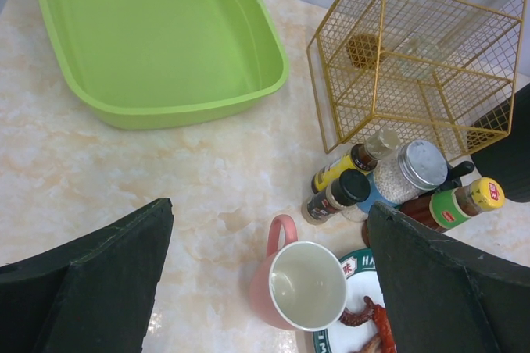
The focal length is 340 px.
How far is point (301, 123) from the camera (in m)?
0.531
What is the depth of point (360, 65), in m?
0.600
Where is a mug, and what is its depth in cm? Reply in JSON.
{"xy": [299, 280], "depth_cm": 38.6}
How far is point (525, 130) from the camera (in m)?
0.548
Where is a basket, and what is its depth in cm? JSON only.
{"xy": [432, 50], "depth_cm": 58.2}
